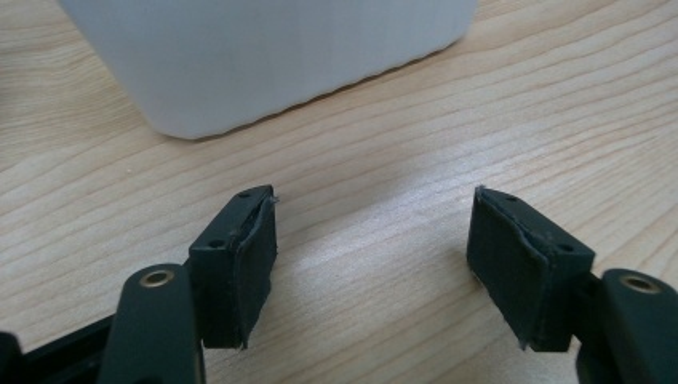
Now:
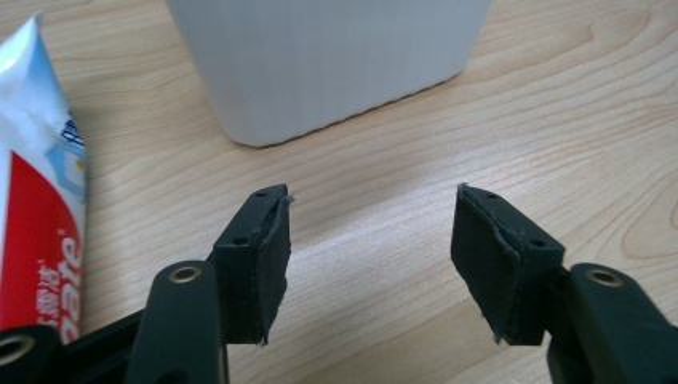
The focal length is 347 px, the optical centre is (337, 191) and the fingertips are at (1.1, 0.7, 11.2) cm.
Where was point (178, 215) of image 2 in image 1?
[75, 235]
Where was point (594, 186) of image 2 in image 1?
[644, 184]
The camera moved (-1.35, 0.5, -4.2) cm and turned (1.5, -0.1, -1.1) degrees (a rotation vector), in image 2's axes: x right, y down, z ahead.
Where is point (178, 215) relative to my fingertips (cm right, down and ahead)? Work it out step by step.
Match in image 1: (75, 235)
Lens distortion: small
Corrected for the turn = (75, 235) rotated by (-1.5, 0.1, 1.1) degrees = (74, 239)
Parallax in x = 74 - 178 = -104 px
Pixels from centre = 74 - 337 = -263 px
Depth = (focal length · move right - pixels from centre · move ahead) / parallax = (347 · (-1.35) - (-263) · (-4.2)) / (-104) = (-468.45 - 1104.6) / (-104) = -1573.05 / (-104) = 15.1 cm
Right of the camera = (x - centre x) · depth / focal length = (178 - 337) · 15.1 / 347 = -6.9 cm
Down from the camera = (y - centre y) · depth / focal length = (215 - 191) · 15.1 / 347 = 1.0 cm
From the fingertips = (right, down, depth) - fingertips = (-6.9, 1.0, 15.1) - (1.1, 0.7, 11.2) = (-8.0, 0.3, 3.9) cm
Would the fingertips close on that exact spot? no
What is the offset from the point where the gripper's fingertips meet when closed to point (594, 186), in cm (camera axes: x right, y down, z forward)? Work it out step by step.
Match in image 1: (644, 184)
Lens distortion: small
Corrected for the turn = (644, 184) rotated by (-1.5, 0.1, 1.1) degrees = (645, 199)
Parallax in x = 645 - 594 = 51 px
Pixels from centre = 645 - 337 = 308 px
Depth = (focal length · move right - pixels from centre · move ahead) / parallax = (347 · (-1.35) - 308 · (-4.2)) / 51 = (-468.45 - (-1293.6)) / 51 = 825.15 / 51 = 16.2 cm
Right of the camera = (x - centre x) · depth / focal length = (594 - 337) · 16.2 / 347 = 12.0 cm
Down from the camera = (y - centre y) · depth / focal length = (186 - 191) · 16.2 / 347 = -0.2 cm
From the fingertips = (right, down, depth) - fingertips = (12.0, -0.2, 16.2) - (1.1, 0.7, 11.2) = (10.9, -0.9, 5.0) cm
Would the fingertips close on that exact spot? no
